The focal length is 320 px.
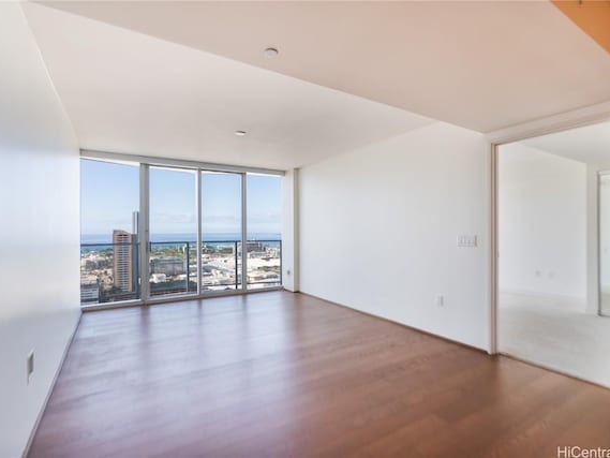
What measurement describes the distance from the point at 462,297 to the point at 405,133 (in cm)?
205

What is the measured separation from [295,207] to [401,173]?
8.49 feet

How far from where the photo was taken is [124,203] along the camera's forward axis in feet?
16.7

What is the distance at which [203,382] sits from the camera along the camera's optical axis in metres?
2.48

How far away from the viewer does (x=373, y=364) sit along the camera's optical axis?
9.30 ft

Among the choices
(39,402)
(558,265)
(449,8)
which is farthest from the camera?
(558,265)

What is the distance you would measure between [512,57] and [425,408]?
2.19 meters

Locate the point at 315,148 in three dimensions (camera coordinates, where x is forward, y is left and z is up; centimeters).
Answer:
(466, -16, 118)

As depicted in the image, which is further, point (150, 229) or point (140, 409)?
point (150, 229)

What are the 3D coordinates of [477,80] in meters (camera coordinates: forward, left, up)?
(2.00, -1.09, 0.93)

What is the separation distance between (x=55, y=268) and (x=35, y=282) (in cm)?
71

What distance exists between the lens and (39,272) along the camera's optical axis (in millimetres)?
2073

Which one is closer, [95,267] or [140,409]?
[140,409]

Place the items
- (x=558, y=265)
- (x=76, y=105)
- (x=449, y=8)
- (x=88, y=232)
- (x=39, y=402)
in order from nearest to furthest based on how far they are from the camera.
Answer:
1. (x=449, y=8)
2. (x=39, y=402)
3. (x=76, y=105)
4. (x=88, y=232)
5. (x=558, y=265)

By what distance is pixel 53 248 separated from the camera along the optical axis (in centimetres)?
250

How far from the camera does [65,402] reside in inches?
86.2

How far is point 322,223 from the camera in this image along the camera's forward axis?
558cm

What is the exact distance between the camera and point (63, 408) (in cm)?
212

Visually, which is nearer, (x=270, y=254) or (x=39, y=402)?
(x=39, y=402)

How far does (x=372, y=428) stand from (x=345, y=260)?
3208 mm

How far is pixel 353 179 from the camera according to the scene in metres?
4.87

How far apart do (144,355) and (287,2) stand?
3.12 meters

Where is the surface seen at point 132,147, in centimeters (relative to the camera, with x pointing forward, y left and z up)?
(455, 250, 118)
